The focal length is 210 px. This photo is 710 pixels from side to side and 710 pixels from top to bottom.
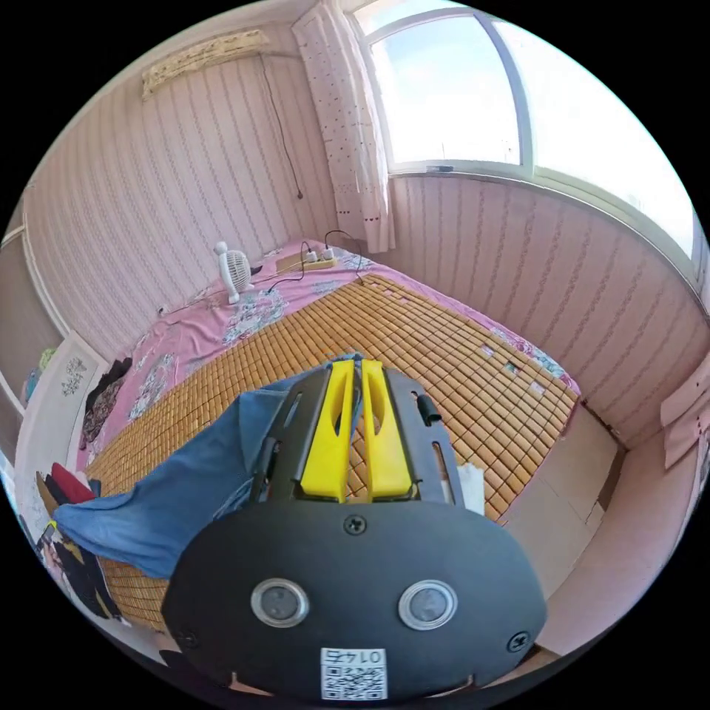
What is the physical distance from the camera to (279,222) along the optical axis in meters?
1.476

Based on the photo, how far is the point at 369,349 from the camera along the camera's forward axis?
0.568 m

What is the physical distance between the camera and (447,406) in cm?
41.3

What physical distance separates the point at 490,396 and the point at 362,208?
142.8cm

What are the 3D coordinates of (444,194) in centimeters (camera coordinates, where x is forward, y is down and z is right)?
(88.6, -94.5, 49.1)

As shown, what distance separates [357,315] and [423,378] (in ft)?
1.071

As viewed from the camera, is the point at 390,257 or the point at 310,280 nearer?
the point at 310,280

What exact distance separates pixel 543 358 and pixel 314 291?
0.868 metres

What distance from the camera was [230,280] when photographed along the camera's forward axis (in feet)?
2.969

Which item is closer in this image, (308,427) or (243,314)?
(308,427)

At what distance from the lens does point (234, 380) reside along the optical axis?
601 millimetres

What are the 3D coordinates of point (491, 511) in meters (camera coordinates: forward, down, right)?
(0.257, 0.256, 0.231)

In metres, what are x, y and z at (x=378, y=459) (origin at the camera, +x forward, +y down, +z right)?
(0.066, 0.033, 0.007)

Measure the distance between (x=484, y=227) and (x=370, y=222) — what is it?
772 mm

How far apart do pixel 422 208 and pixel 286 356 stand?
123.0cm

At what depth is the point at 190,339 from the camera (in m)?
0.871

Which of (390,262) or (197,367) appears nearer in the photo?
(197,367)

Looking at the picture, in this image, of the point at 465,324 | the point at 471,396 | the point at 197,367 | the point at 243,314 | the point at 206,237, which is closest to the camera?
the point at 471,396

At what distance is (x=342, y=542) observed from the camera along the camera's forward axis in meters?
0.040

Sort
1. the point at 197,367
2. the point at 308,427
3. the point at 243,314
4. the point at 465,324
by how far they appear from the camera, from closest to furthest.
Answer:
1. the point at 308,427
2. the point at 465,324
3. the point at 197,367
4. the point at 243,314

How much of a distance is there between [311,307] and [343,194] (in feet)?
4.596

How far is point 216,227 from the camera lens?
1.213 meters

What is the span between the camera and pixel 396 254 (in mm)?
1547
